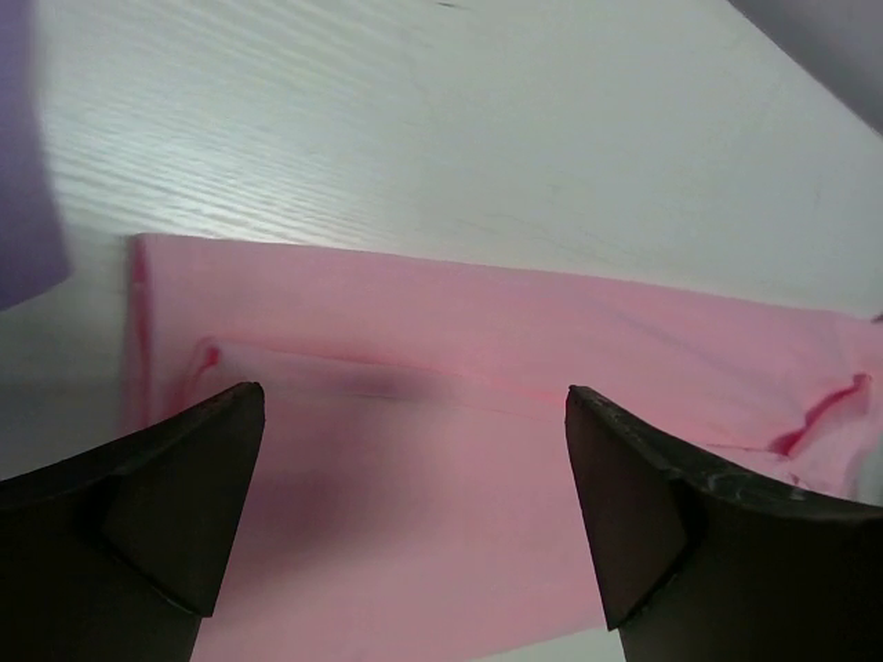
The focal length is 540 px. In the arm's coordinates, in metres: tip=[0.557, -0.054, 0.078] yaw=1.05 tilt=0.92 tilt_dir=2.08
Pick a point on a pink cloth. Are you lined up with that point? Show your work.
Pink cloth: at (411, 524)
Spot straight below the gripper: (327, 363)
Error right in the image ≈ 0.035 m
Error up in the image ≈ -0.072 m
Image right, in the arm's axes = (cos(yaw), sin(yaw)) = (cos(1.05), sin(1.05)) = (0.498, 0.867)
Image up, in the arm's axes = (-sin(yaw), cos(yaw)) = (-0.867, 0.498)
Move = error right * image right + error up * image up = 0.035 * (0.498, 0.867) + (-0.072) * (-0.867, 0.498) = (0.080, -0.006) m
New position = tip + move = (0.557, -0.054) + (0.080, -0.006) = (0.637, -0.060) m
Length of the move = sqrt(0.080^2 + (-0.006)^2) = 0.080 m
Lined up (within 0.02 m)? 0.080 >= 0.02, so no
